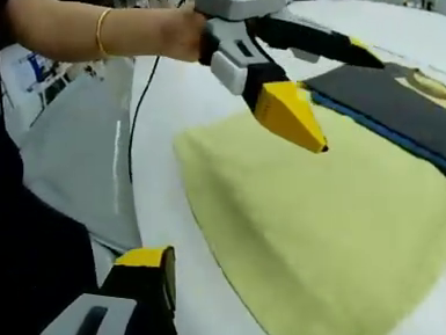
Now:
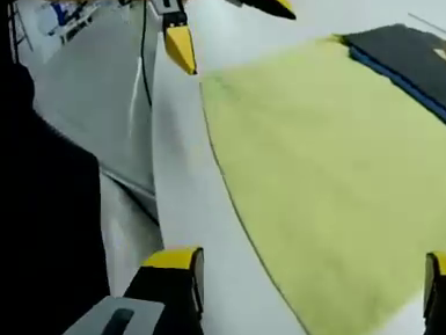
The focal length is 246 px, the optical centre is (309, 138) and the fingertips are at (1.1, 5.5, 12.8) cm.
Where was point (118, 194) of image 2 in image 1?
[110, 257]
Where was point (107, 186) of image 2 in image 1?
[98, 250]
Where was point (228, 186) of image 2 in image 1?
[208, 239]
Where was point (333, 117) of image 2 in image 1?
[300, 165]
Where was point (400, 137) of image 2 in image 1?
[367, 175]
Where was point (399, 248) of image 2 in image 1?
[378, 279]
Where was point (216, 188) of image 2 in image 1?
[196, 242]
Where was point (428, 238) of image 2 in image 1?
[405, 265]
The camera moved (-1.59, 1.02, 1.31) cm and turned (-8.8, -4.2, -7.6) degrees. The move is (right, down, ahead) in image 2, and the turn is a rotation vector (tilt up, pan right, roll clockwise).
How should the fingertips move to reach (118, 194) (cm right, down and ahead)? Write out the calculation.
In image 1: (110, 257)
Lens distortion: too large to triangulate
Estimated depth ≈ 19.0 cm
Right of the camera ≈ -19.4 cm
Down from the camera ≈ 5.6 cm
Offset = (right, down, depth) - fingertips = (-19.4, 5.6, 19.0) - (1.1, 5.5, 12.8) = (-20.5, 0.1, 6.2) cm
Is that point where the fingertips would close? no
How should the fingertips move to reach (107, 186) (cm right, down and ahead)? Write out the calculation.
In image 1: (98, 250)
Lens distortion: too large to triangulate
Estimated depth ≈ 17.6 cm
Right of the camera ≈ -19.7 cm
Down from the camera ≈ 4.6 cm
Offset = (right, down, depth) - fingertips = (-19.7, 4.6, 17.6) - (1.1, 5.5, 12.8) = (-20.8, -0.9, 4.8) cm
Is that point where the fingertips would close? no
